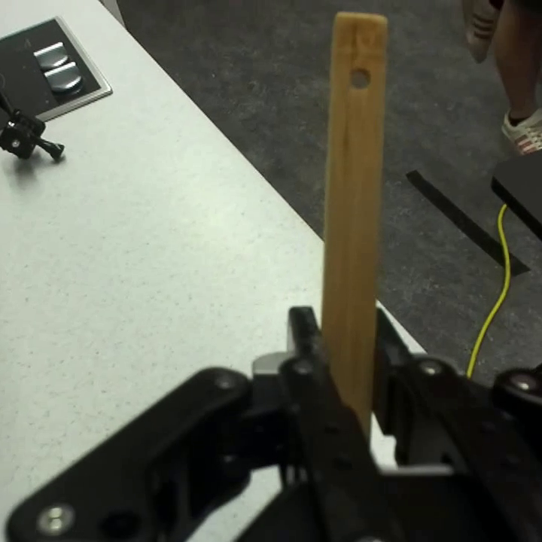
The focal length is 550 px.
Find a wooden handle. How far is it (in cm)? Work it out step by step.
Location: (357, 70)
Edge pixels: (324, 224), (378, 226)
Apparent size = √((378 - 324)² + (226 - 224)²) = 54 px
Actual size ≈ 1.4 cm
Depth = focal length × actual size / apparent size = 550 × 1.4 / 54 = 14.3 cm
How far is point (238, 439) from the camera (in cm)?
11.9
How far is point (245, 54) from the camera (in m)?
2.497
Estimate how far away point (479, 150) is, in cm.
177.6
